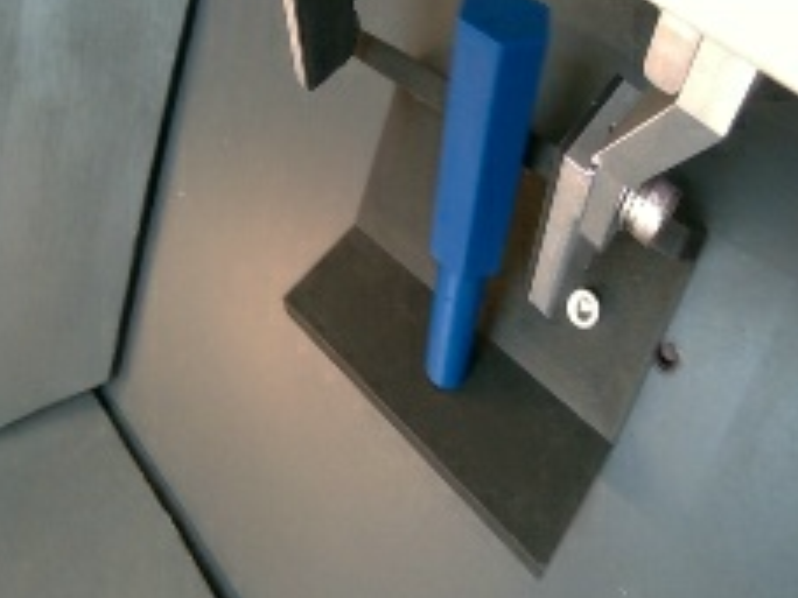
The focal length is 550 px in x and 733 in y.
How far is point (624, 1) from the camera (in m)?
0.177
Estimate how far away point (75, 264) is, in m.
0.327
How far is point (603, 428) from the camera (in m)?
0.177
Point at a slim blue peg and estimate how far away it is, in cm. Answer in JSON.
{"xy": [502, 33], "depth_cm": 11.5}
